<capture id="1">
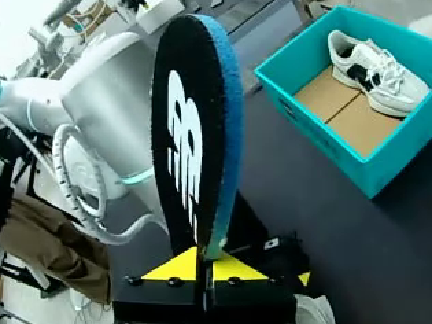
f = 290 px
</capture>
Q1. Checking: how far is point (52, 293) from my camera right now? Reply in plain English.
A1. About 2.08 m.

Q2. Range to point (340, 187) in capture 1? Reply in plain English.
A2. 0.54 m.

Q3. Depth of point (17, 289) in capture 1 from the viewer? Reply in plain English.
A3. I'd say 2.53 m.

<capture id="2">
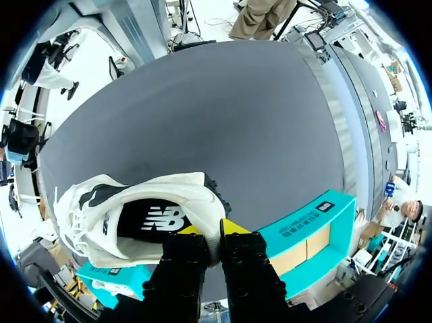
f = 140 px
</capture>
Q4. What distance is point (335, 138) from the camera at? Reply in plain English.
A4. Around 0.42 m.

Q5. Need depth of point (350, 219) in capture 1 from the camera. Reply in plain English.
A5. About 0.49 m.

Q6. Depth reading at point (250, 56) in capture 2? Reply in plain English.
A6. That's 0.38 m.

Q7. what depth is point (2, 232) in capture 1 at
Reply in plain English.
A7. 1.21 m or so.

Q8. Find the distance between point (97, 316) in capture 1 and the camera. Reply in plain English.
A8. Approximately 1.70 m.

